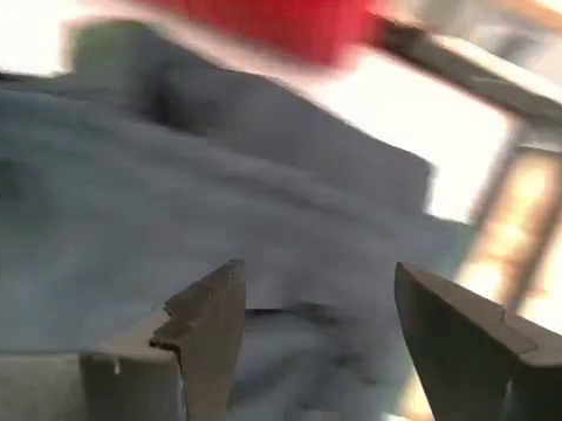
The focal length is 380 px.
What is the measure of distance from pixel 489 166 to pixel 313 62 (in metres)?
0.18

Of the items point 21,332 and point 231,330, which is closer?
point 231,330

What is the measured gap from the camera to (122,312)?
20.8 centimetres

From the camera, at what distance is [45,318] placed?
0.668 feet

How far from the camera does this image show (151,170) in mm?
234

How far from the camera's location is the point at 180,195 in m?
0.23

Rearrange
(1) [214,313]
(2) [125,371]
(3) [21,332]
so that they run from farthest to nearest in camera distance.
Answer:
(3) [21,332] > (1) [214,313] > (2) [125,371]

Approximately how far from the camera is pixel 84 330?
20.3 centimetres

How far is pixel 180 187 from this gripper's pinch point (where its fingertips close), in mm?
149

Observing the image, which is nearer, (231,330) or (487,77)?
(231,330)

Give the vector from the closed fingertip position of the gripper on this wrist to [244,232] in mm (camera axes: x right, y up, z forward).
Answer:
(-34, 6, 125)

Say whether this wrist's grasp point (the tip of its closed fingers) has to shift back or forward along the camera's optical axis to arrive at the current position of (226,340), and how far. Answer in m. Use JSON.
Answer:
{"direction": "back", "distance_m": 0.026}

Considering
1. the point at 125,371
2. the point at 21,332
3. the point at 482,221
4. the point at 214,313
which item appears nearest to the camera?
the point at 125,371

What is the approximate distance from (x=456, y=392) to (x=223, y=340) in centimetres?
4.8

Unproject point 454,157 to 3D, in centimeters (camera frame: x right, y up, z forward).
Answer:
(15.4, 4.7, 33.4)

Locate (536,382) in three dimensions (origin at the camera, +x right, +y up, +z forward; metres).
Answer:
(0.037, -0.025, 0.053)

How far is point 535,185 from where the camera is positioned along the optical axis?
1.043ft

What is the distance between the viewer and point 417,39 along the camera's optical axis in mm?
358

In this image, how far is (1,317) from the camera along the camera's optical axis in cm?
20.2

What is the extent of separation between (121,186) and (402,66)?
0.27m

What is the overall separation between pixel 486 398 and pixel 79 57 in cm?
30.0

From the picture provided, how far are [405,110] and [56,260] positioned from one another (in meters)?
0.30

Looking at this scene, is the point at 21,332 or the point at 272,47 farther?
the point at 272,47

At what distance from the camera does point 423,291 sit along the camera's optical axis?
86 millimetres

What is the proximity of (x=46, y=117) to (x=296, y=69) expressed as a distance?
21.3 centimetres

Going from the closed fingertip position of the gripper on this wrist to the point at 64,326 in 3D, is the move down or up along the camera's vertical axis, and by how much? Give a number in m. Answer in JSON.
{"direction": "down", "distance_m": 0.044}

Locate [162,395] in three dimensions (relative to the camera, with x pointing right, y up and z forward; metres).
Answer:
(-0.016, -0.025, 0.051)
